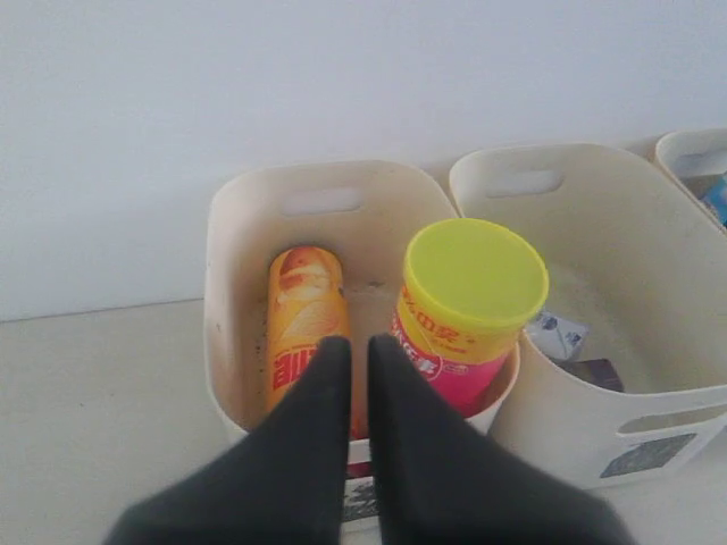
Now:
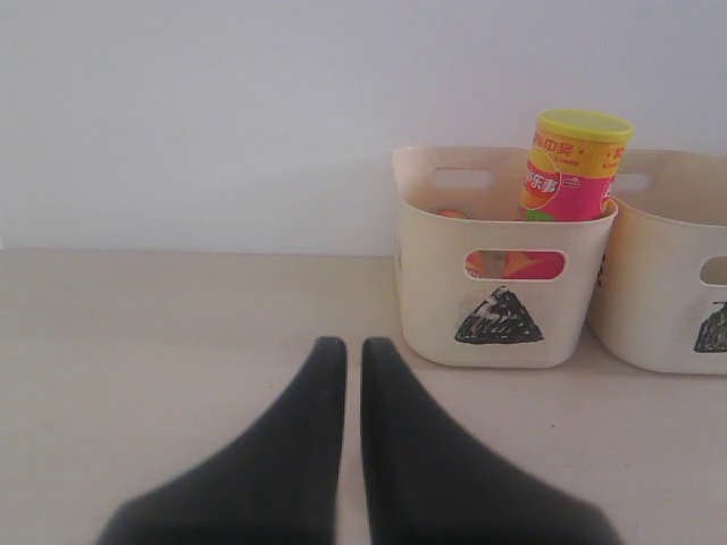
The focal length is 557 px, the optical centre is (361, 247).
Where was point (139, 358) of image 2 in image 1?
out of view
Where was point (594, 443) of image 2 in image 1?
out of view
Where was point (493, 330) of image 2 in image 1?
[358, 511]
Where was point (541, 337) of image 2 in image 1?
hidden
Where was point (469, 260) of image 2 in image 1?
hidden
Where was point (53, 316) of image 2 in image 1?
out of view
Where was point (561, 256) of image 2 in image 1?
hidden
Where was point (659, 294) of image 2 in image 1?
[566, 437]
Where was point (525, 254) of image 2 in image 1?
hidden
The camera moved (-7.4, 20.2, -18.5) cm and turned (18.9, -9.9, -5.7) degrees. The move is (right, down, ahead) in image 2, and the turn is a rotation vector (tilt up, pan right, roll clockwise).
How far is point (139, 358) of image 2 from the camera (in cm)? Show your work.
In image 1: out of view, so can't triangulate
Estimated depth: about 48.4 cm
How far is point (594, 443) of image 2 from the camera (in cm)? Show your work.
In image 1: out of view, so can't triangulate
Estimated depth: about 40.4 cm
